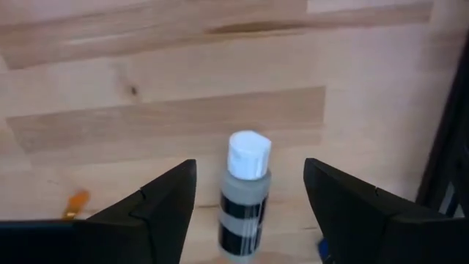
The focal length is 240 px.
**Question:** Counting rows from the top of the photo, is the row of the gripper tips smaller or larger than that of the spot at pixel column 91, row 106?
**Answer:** larger

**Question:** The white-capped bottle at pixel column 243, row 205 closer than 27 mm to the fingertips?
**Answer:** no

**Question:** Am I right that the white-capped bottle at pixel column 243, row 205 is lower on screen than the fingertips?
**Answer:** yes

